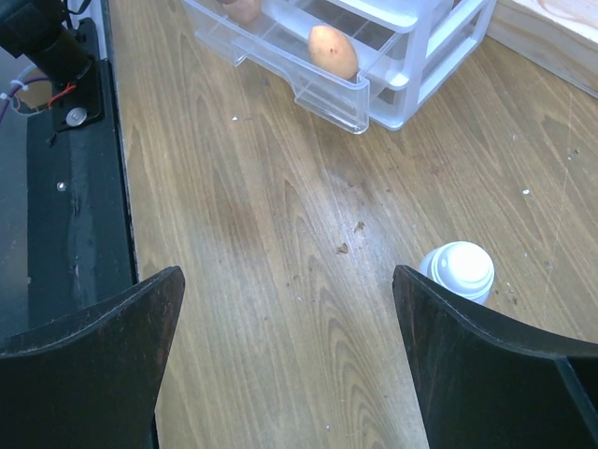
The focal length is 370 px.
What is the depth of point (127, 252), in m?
0.409
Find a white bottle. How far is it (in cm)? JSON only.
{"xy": [458, 266], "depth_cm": 19.4}
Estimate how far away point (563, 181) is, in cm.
35.4
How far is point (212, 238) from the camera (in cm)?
39.6
